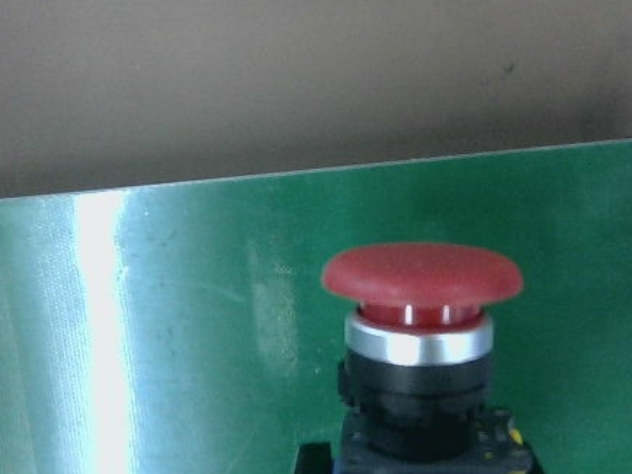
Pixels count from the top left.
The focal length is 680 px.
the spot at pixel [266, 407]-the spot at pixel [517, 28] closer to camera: the spot at pixel [266, 407]
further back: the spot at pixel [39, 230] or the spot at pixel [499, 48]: the spot at pixel [499, 48]
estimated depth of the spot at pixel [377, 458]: 137 mm
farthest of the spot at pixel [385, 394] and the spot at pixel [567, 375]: the spot at pixel [567, 375]
